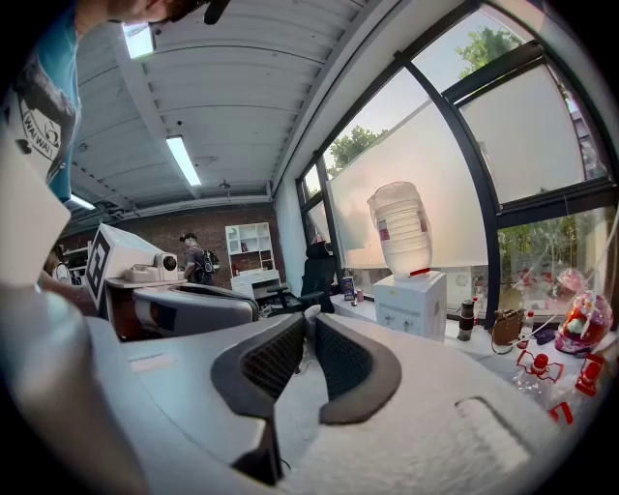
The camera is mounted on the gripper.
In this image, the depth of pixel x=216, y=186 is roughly 279 centimeters.
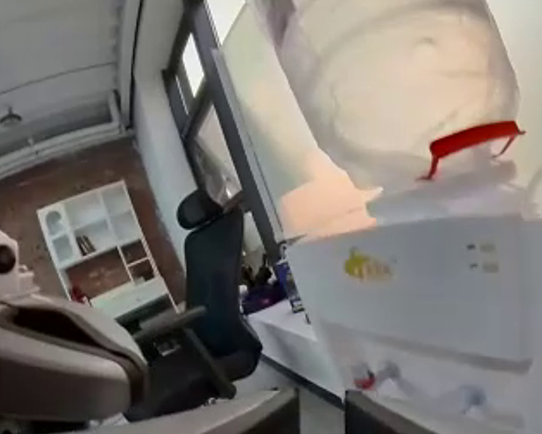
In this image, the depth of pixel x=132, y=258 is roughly 276 centimeters.
